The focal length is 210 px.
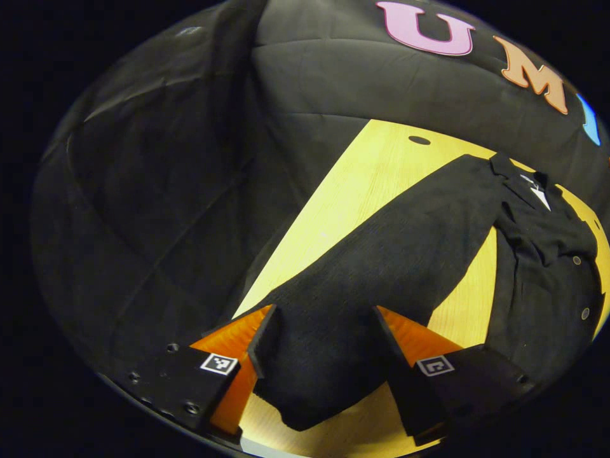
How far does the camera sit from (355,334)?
115 mm

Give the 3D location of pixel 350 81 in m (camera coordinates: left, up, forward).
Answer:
(-0.117, 0.506, 0.436)

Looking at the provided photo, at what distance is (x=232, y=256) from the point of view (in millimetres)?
529

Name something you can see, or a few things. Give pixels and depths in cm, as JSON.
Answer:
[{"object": "wooden table", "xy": [365, 184], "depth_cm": 24.3}]

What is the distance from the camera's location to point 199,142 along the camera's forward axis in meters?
0.38

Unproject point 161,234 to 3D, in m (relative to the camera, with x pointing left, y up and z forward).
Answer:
(0.285, -0.011, 0.322)

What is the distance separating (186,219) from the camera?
382 mm

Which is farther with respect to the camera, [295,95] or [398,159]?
[295,95]

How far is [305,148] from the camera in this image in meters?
0.67

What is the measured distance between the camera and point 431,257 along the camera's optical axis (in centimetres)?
15.1

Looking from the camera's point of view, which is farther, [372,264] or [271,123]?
[271,123]

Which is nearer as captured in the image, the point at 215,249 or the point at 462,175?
the point at 462,175

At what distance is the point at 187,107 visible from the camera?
30.0 centimetres

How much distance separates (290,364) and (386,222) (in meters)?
0.16

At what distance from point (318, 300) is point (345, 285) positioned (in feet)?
0.08

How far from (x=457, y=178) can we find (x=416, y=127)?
1.229ft

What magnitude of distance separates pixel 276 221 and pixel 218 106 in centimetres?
48.5

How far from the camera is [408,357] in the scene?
0.210ft
